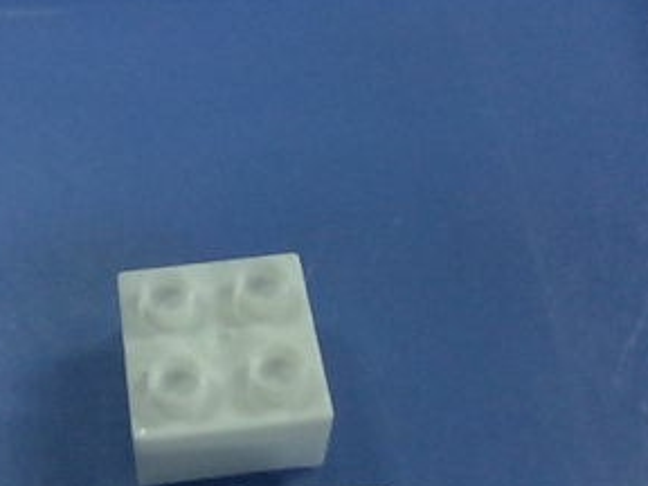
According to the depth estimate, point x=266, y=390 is 168 millimetres from the camera.
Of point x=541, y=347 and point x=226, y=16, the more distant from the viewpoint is point x=226, y=16.
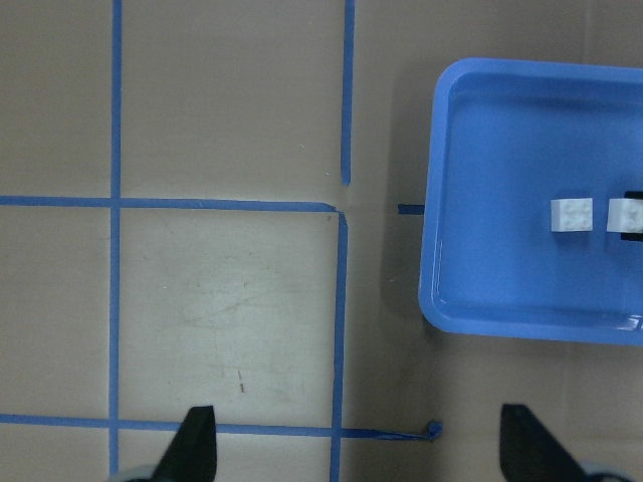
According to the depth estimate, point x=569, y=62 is 469 millimetres from the camera.
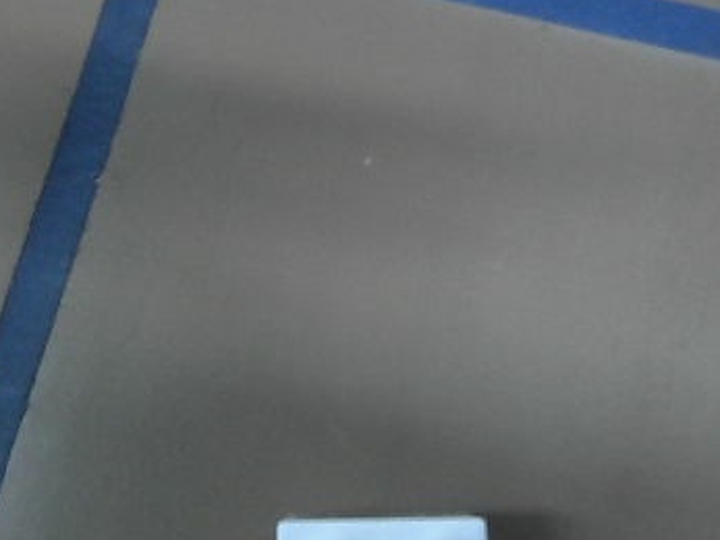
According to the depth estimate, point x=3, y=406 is 171 millimetres from the camera.
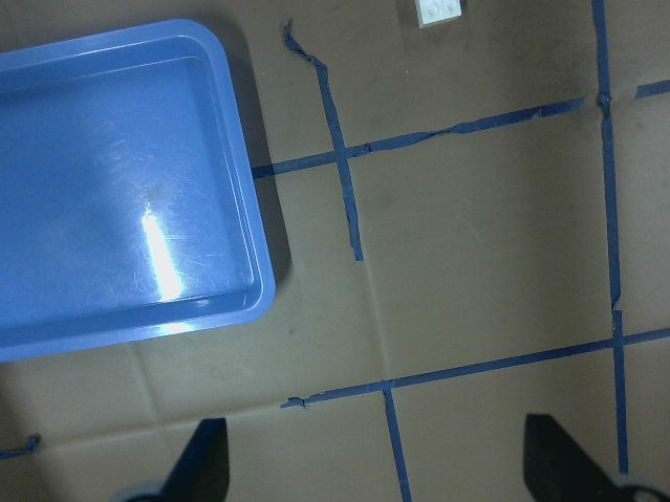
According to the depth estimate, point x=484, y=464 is 529 millimetres from the camera.
